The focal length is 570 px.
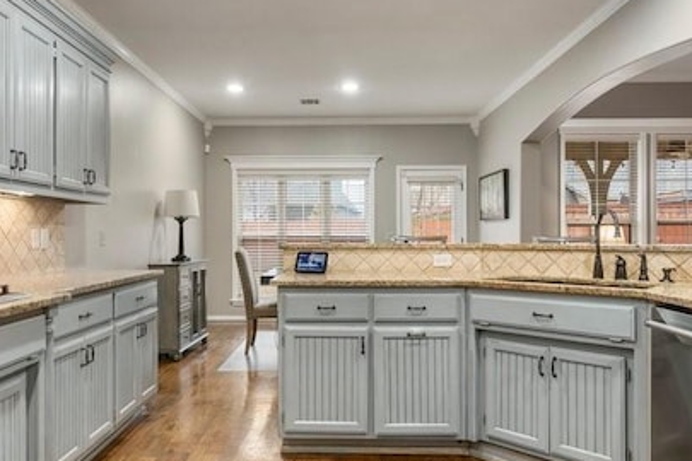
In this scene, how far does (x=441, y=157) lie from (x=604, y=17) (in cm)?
371

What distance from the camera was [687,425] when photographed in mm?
2119

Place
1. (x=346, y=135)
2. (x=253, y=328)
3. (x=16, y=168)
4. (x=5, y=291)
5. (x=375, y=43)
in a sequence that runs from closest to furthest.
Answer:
(x=5, y=291)
(x=16, y=168)
(x=375, y=43)
(x=253, y=328)
(x=346, y=135)

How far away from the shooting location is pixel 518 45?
15.1ft

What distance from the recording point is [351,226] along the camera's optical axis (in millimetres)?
7587

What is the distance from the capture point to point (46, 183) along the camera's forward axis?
294 cm

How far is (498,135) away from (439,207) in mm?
1425

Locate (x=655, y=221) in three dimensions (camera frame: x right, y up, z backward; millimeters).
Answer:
(3304, 99, -6193)

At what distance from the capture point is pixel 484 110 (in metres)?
7.00

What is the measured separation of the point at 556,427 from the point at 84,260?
3.19 meters

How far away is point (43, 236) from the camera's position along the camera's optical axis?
134 inches

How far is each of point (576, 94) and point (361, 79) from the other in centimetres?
204

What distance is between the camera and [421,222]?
7.60m

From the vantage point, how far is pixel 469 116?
24.3 feet

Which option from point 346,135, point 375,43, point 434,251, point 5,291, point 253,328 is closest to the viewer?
point 5,291

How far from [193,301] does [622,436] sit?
13.5 feet

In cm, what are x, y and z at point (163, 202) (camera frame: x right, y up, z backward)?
(-184, 28, -562)

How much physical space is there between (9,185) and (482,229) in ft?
18.5

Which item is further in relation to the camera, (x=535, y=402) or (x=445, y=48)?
(x=445, y=48)

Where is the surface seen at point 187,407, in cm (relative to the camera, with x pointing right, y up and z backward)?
(-107, -119, -376)

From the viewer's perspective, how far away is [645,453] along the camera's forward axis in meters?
2.39

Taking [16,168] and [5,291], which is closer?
[5,291]
